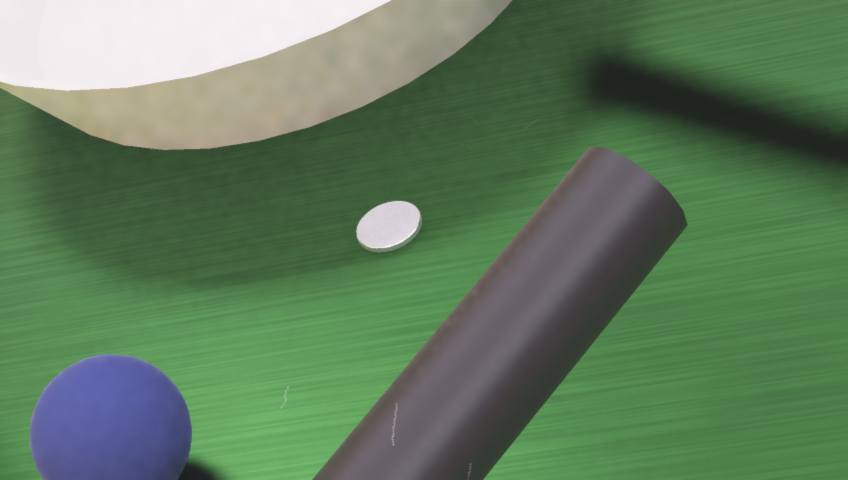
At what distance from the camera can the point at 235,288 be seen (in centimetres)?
50.6

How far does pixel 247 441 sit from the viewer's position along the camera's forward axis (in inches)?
18.12

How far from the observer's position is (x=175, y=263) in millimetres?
522

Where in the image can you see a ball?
(111, 423)

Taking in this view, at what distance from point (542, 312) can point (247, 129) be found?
0.879ft

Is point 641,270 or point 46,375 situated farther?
point 46,375

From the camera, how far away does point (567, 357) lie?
11.60 inches

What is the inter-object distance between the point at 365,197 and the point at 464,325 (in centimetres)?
22.8

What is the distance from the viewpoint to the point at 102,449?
42.8 cm

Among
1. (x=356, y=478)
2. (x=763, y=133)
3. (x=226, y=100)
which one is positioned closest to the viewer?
(x=356, y=478)

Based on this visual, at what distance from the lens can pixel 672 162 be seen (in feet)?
1.604

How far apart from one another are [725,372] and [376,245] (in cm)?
11.4

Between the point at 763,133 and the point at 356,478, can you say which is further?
the point at 763,133

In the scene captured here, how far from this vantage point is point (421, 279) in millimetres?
485

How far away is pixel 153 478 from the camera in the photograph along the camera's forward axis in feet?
1.427

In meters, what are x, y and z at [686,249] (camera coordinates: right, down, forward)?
(0.068, 0.002, 0.463)

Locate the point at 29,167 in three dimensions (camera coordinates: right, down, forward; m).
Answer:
(-0.128, -0.023, 0.582)
